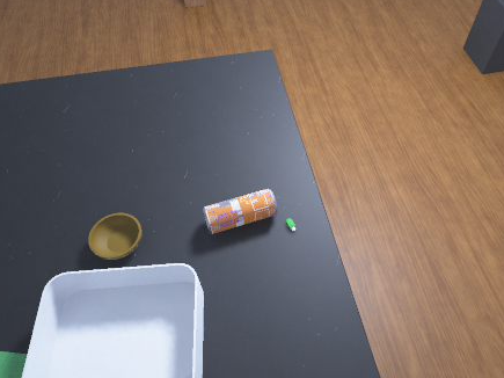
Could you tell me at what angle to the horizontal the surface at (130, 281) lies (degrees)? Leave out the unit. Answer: 88
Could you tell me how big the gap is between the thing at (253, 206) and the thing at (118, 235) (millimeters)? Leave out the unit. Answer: 115
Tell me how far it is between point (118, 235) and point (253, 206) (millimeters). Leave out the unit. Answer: 259
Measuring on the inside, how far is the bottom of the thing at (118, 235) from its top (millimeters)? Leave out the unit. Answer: 26
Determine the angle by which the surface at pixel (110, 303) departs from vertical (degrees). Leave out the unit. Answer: 90
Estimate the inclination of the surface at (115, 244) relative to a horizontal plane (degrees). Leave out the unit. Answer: 0
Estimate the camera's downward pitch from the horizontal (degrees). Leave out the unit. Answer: 54
